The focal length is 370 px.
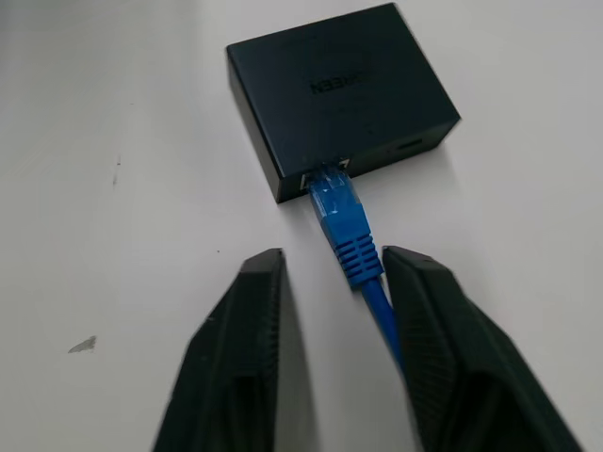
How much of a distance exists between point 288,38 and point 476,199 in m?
0.073

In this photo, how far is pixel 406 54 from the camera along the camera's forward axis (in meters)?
0.104

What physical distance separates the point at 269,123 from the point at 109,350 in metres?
0.072

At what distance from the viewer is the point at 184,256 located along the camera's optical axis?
4.05 inches

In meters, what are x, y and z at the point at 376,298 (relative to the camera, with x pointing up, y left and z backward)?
(-0.019, -0.020, -0.096)

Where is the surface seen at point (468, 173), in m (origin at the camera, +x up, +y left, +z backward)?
(0.016, -0.053, -0.115)

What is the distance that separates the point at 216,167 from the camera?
0.111m

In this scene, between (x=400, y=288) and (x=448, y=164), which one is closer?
(x=400, y=288)

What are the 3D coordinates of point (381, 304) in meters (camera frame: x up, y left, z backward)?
(-0.021, -0.021, -0.096)

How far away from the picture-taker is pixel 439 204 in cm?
11.2

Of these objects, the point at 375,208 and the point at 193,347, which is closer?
the point at 193,347

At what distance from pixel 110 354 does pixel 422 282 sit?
79mm

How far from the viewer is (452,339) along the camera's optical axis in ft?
0.203

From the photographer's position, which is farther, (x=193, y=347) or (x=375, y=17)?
(x=375, y=17)

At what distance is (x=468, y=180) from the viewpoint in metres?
0.115

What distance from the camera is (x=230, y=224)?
106mm

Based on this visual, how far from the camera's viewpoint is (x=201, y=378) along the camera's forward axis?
60 mm

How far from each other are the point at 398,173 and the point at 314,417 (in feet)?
0.236

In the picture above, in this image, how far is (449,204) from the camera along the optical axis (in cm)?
11.2

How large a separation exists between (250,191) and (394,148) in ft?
0.140

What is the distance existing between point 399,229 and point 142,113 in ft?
0.281
